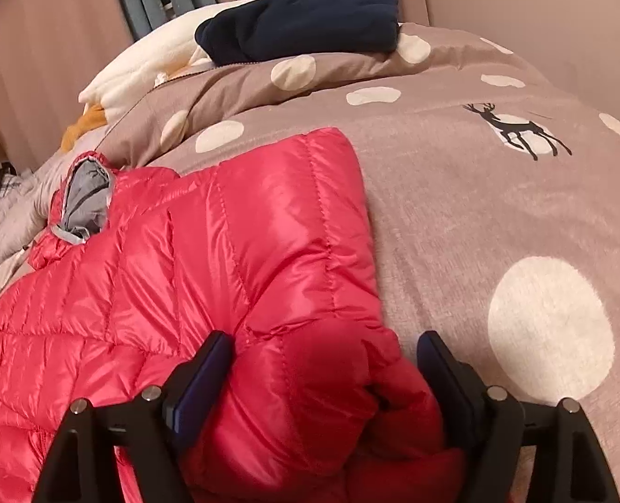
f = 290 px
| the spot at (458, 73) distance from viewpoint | 28.4 cm |
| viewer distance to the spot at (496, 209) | 12.4 cm |
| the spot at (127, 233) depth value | 14.8 cm |
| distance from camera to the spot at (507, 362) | 7.9 cm |
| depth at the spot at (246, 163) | 13.3 cm |
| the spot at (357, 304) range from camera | 9.2 cm |
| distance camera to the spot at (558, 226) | 10.3 cm |
